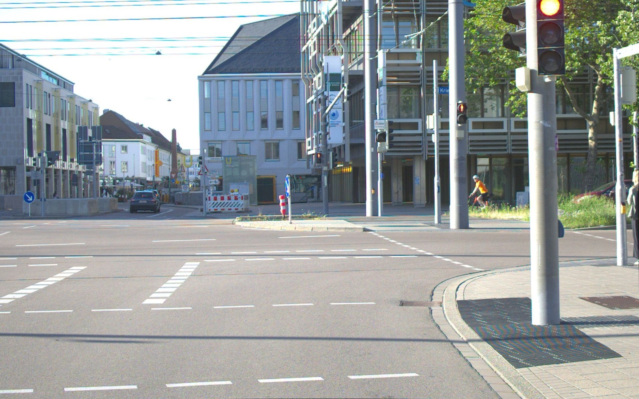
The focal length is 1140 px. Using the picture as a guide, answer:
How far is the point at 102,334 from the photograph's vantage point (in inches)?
434

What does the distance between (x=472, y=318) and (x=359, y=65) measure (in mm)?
55390

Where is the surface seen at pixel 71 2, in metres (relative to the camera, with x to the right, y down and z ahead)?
(-7.26, -5.65, 33.61)

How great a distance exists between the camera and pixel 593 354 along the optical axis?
9.55 meters

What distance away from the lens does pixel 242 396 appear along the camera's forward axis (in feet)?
26.2

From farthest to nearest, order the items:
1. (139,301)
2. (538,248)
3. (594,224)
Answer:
(594,224)
(538,248)
(139,301)

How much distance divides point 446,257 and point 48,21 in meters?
19.9

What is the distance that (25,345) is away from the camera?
1021cm

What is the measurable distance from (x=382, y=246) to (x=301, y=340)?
13.8 meters

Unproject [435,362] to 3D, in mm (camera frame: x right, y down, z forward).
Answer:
(969, 1363, 9331)

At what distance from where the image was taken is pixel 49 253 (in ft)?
75.2

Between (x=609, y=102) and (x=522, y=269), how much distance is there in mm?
45485

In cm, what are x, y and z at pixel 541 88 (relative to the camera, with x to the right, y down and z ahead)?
(1215, -576, 6181)

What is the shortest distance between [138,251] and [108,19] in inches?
602

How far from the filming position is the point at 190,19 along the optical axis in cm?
3691

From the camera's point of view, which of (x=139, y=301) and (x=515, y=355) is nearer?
(x=515, y=355)

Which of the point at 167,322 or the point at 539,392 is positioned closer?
the point at 539,392

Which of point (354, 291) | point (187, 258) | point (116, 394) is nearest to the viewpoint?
point (116, 394)

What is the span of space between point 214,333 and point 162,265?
28.9ft

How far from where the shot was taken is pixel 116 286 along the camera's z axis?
15923 mm

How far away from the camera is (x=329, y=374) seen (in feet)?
28.8

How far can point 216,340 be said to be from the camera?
10.6m

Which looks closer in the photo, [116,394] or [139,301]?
[116,394]
